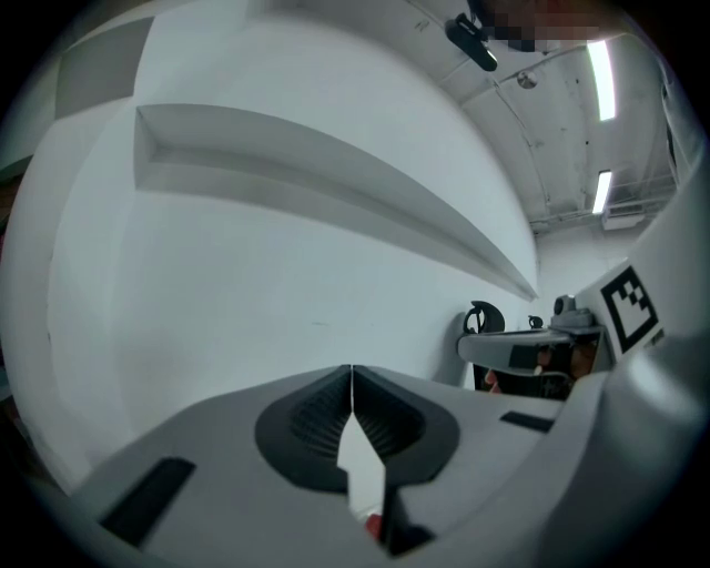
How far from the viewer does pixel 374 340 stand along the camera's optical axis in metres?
0.515

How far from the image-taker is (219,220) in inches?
12.48

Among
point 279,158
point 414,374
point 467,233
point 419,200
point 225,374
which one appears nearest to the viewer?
point 225,374

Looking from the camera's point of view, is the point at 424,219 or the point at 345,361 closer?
the point at 345,361

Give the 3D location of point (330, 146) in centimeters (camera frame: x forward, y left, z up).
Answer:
(33.3, 6.1, 33.0)

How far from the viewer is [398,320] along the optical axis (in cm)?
56.7

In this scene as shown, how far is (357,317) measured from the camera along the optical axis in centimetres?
48.9

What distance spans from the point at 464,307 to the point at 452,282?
7.45 inches

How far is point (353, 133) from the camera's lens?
327 millimetres

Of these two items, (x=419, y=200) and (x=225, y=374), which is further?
(x=419, y=200)

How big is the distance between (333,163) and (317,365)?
0.548 meters

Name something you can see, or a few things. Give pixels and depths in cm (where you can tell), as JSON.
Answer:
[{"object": "red meat", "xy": [375, 526]}, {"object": "ledge", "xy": [332, 179], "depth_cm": 45.6}]

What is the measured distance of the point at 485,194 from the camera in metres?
0.731

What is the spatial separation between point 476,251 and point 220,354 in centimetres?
124.5

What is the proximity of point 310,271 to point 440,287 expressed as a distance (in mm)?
569

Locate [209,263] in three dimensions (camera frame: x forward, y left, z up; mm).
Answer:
(307, 332, 47)

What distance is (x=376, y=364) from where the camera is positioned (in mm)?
516

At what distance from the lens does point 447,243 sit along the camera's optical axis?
2.422ft
